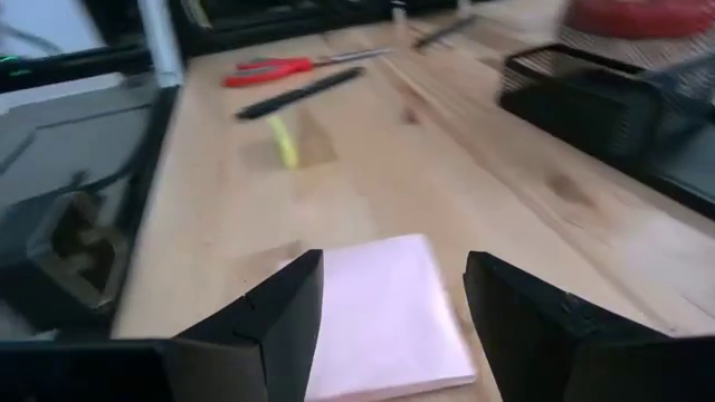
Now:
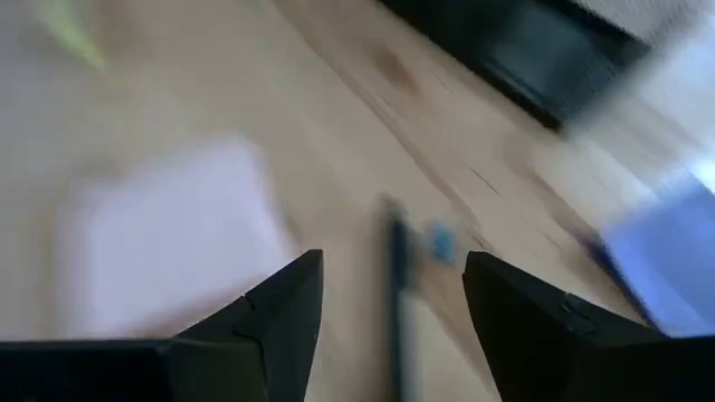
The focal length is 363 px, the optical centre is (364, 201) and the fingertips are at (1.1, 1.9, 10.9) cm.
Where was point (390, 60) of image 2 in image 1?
[562, 180]
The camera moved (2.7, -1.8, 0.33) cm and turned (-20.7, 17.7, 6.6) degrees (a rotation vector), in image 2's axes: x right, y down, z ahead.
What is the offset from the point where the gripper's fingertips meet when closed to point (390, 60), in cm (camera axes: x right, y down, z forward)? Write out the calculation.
In image 1: (562, 180)
Lens distortion: small
Without the rotation = (562, 180) rotated by (20.7, -17.7, -6.6) degrees = (434, 32)
Shift in x = 434 - 390 = 44 px
Pixels from centre = 434 - 364 = 70 px
Depth = (focal length * move right - pixels from centre * move ahead) / shift = (363 * 2.7 - 70 * 0.33) / 44 = (980.1 - 23.1) / 44 = 957 / 44 = 21.8 cm
Right of the camera = (x - centre x) * depth / focal length = (390 - 364) * 21.8 / 363 = 1.6 cm
Down from the camera = (y - centre y) * depth / focal length = (60 - 201) * 21.8 / 363 = -8.5 cm
From the fingertips = (right, down, depth) - fingertips = (1.6, -8.5, 21.8) - (1.1, 1.9, 10.9) = (0.5, -10.4, 10.9) cm
Between the fingers? no
